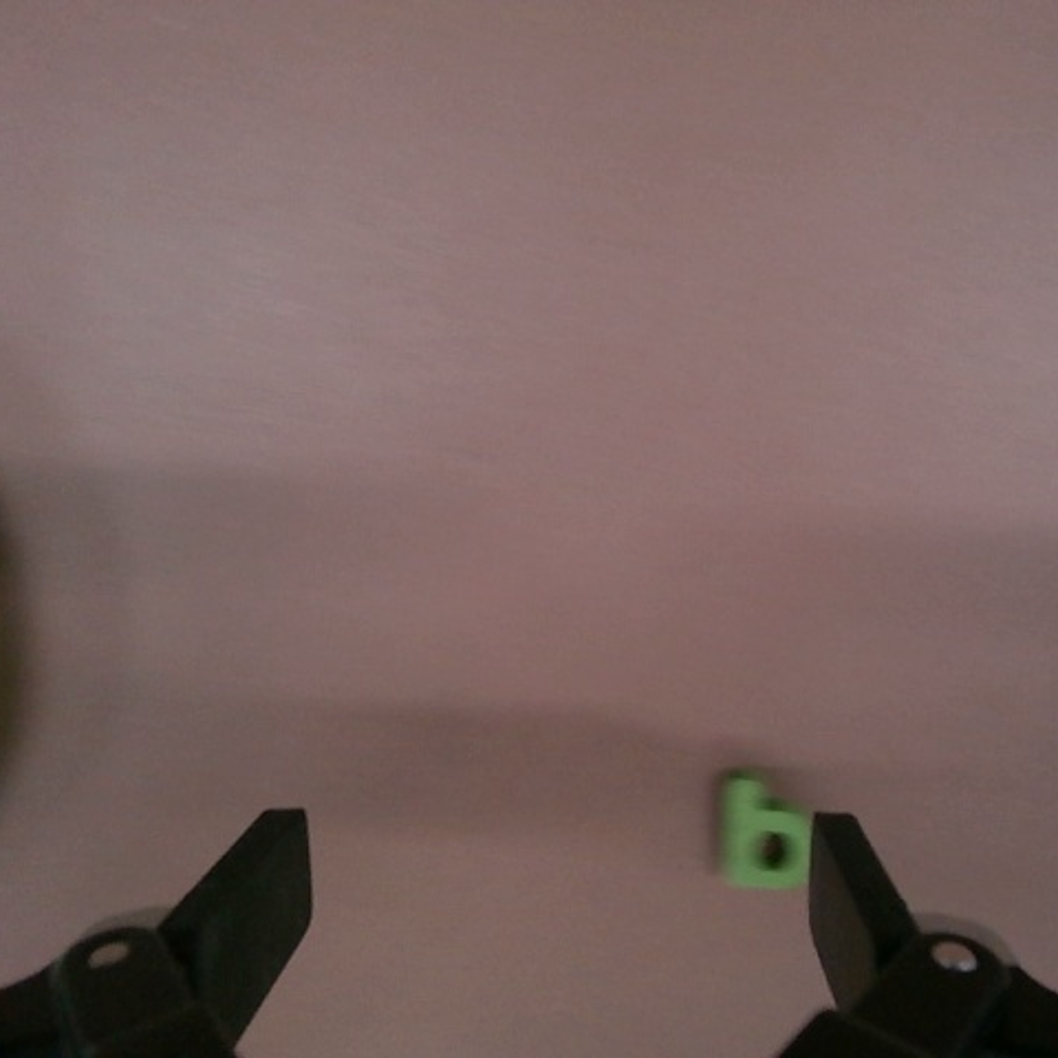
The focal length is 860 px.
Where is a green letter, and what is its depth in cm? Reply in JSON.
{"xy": [765, 838], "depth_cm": 24.3}
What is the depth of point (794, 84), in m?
0.220
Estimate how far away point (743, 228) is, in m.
0.225
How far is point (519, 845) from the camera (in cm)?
25.0
